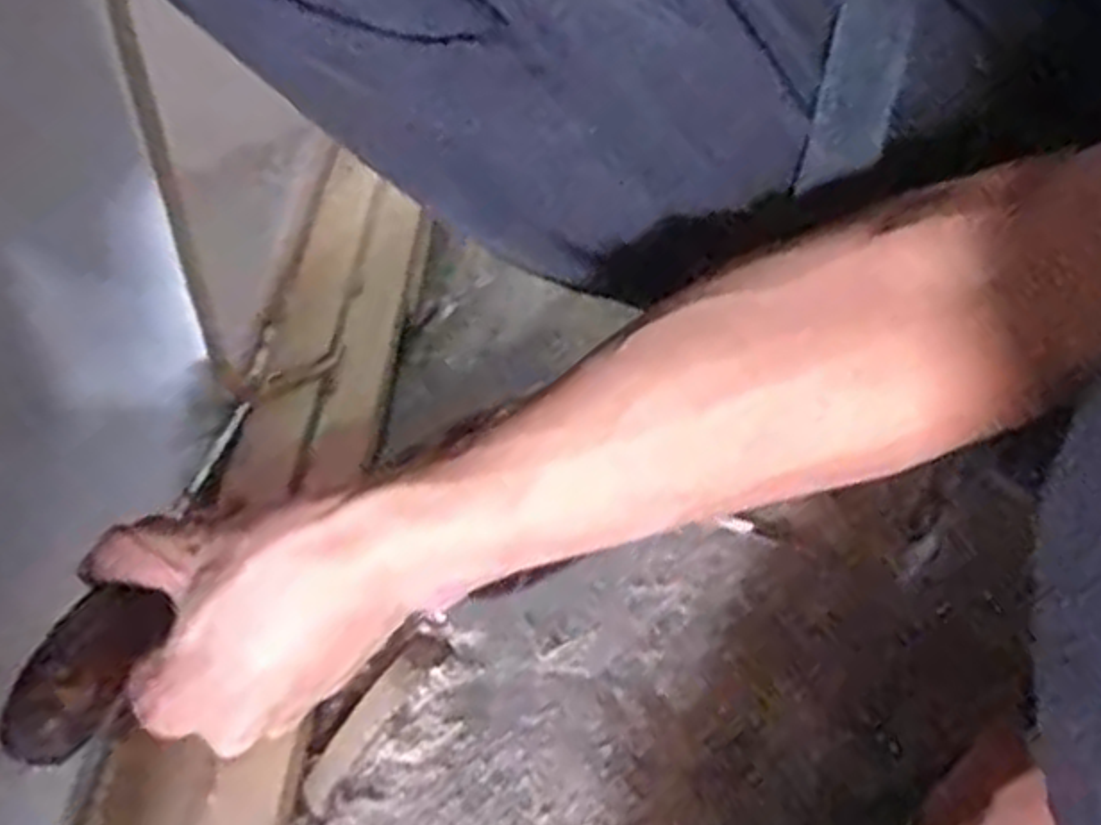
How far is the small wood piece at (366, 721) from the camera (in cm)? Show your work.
Edges: (437, 633), (302, 806)
Physical size ≈ 8.8 cm
Size in pixels = √((437 − 302)² + (806 − 633)²) = 219 px
Focal length ≈ 1150 px
Distance from the camera = focal length × physical size ÷ size in pixels = 1150 × 8.8 ÷ 219 = 46.2 cm
